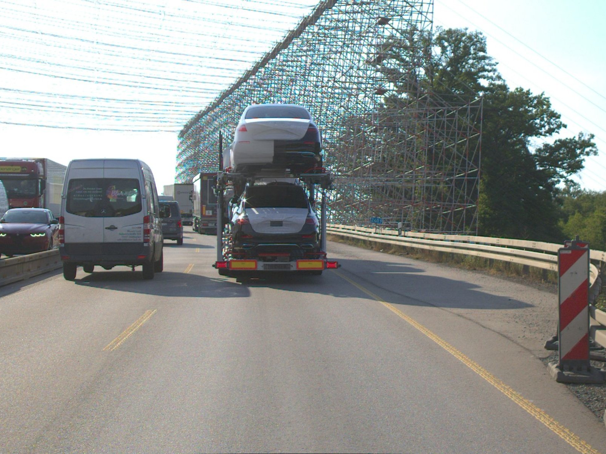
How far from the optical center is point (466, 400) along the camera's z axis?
34.8 feet

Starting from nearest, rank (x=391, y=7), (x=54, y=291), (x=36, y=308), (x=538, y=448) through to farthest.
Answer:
(x=538, y=448) → (x=36, y=308) → (x=54, y=291) → (x=391, y=7)

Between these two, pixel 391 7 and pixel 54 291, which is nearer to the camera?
pixel 54 291

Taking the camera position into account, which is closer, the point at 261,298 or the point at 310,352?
the point at 310,352

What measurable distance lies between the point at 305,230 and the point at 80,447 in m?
18.0

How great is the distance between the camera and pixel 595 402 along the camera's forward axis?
10.7 meters

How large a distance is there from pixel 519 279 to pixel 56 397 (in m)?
19.8

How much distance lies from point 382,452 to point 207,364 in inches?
184

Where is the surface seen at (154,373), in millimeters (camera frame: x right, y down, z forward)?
(-1385, 1358, 12088)

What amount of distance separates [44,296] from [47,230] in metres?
17.7

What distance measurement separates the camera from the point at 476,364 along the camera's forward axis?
515 inches

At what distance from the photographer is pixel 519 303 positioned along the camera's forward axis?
854 inches

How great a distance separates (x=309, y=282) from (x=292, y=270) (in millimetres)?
1411

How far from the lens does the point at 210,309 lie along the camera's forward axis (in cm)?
2001

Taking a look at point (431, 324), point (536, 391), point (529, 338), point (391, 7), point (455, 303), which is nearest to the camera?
point (536, 391)

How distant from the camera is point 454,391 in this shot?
11.2 m

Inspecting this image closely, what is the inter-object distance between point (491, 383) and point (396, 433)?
279 centimetres

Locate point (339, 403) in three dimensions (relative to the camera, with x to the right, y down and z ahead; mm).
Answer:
(290, 1391, 10319)

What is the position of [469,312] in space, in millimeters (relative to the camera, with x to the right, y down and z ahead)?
(2540, 1296, 19862)

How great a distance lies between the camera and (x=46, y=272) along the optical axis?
29194 mm

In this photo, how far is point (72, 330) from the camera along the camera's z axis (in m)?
16.2

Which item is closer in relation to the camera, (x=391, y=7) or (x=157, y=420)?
(x=157, y=420)

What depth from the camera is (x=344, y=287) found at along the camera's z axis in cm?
2595
